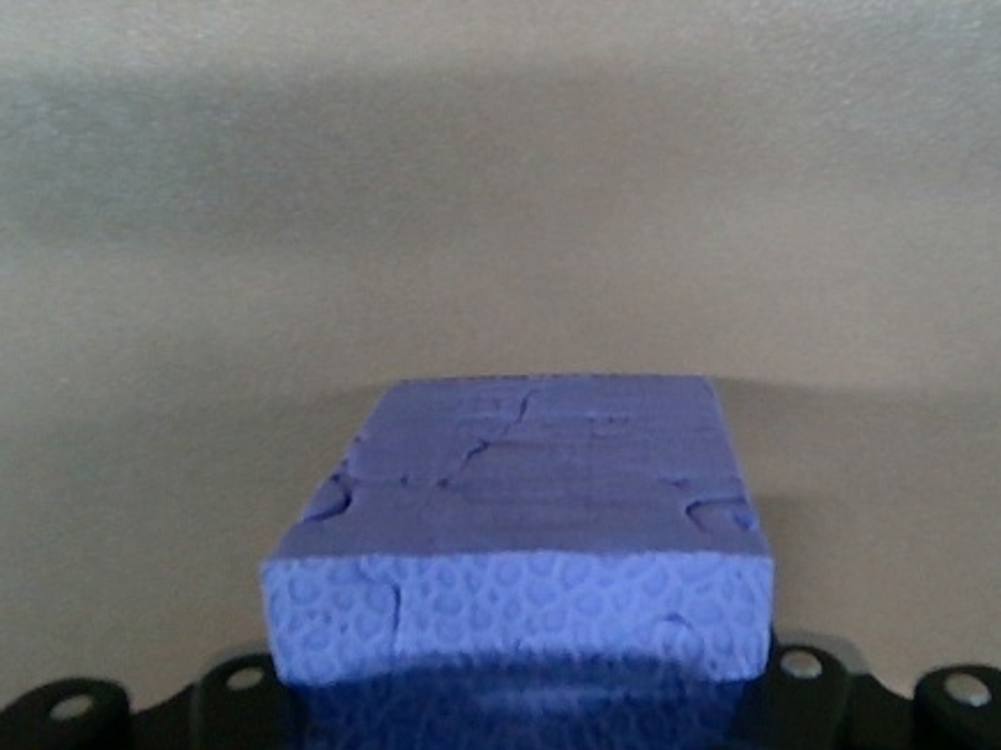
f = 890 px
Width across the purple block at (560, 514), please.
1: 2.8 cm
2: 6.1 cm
2: 6.1 cm
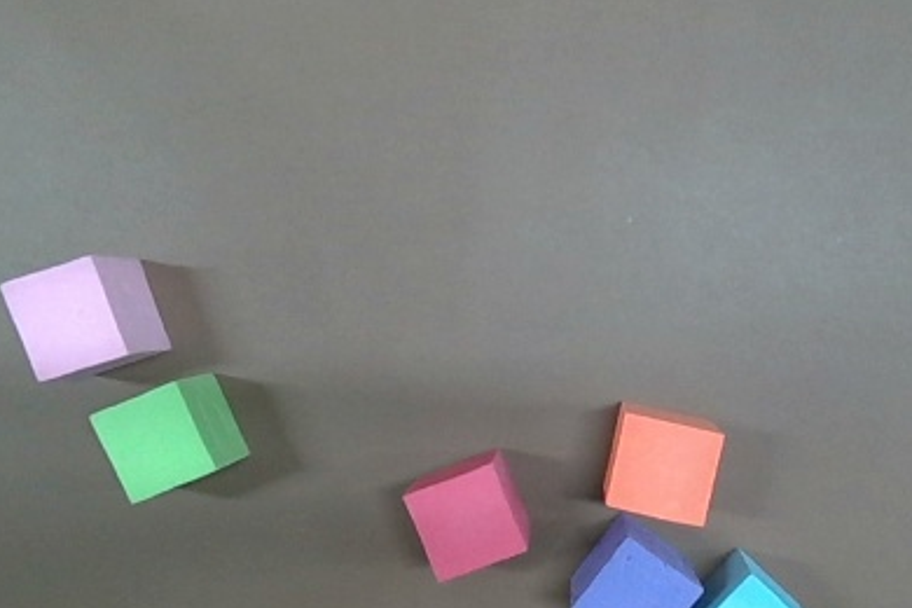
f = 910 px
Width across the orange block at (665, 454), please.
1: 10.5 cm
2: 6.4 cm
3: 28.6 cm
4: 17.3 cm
2: 6.4 cm
